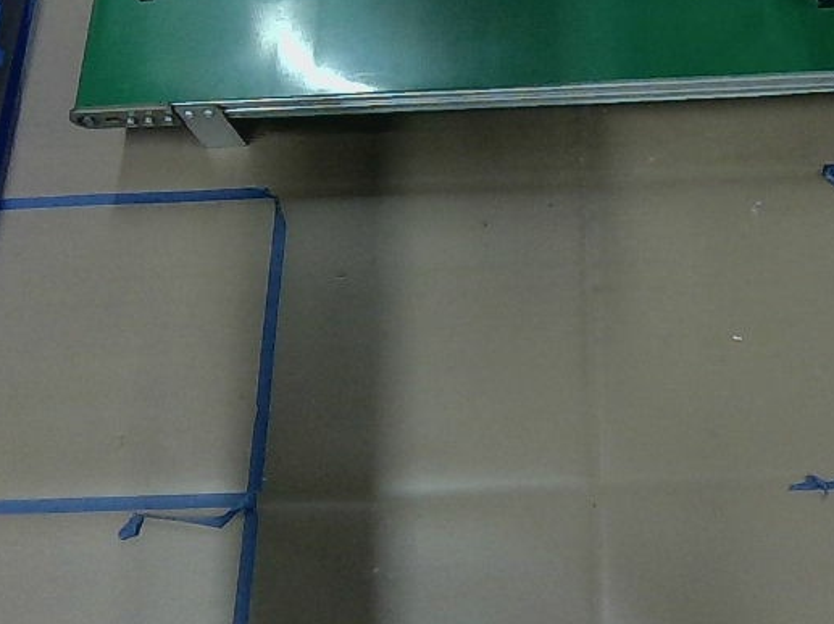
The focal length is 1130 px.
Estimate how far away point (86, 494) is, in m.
0.80
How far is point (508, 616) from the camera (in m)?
0.76
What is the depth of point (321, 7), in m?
0.89
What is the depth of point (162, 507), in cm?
79.7
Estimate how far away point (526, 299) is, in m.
0.84
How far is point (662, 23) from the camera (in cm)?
86.3
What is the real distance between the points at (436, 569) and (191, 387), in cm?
23.0
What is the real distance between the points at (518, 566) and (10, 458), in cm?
38.0
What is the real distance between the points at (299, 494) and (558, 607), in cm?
19.9
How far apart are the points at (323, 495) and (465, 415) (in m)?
0.11
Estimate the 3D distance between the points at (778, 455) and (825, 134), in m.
0.26
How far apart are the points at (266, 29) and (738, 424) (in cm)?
46.5
